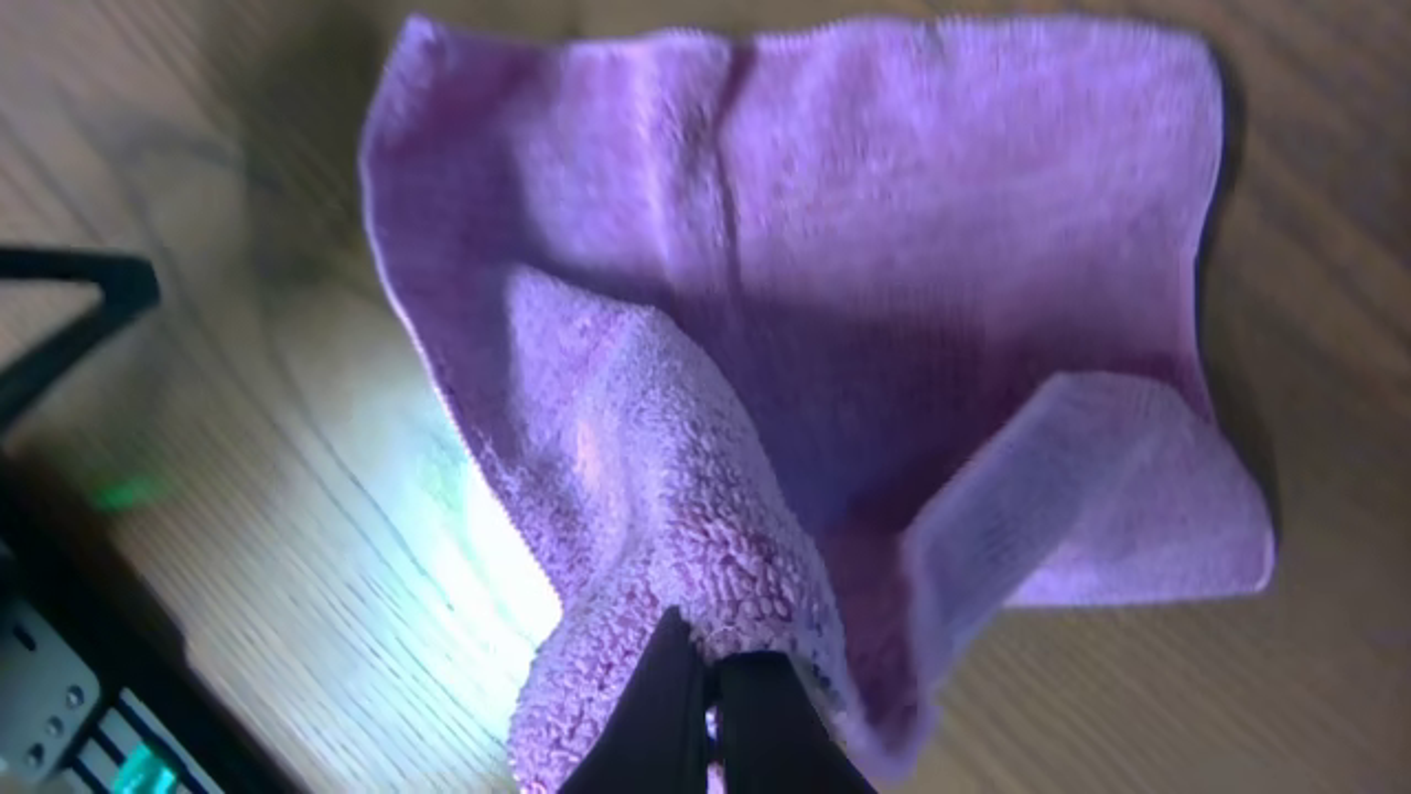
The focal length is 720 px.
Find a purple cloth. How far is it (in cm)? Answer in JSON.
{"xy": [785, 263], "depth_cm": 22.7}
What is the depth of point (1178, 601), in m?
0.22
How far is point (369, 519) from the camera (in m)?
0.29
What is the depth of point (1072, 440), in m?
0.17
